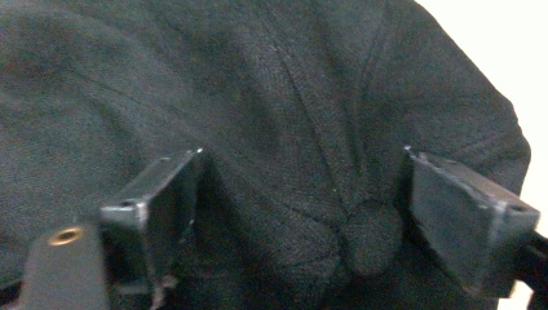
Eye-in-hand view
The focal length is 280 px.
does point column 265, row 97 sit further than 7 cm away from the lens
Yes
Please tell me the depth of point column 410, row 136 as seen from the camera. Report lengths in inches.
4.2
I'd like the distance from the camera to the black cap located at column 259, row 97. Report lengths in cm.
11.2
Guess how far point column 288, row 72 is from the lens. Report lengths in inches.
4.3
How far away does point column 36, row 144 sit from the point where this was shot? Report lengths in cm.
11.3
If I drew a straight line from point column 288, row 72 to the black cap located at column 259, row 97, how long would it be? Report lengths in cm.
1.5
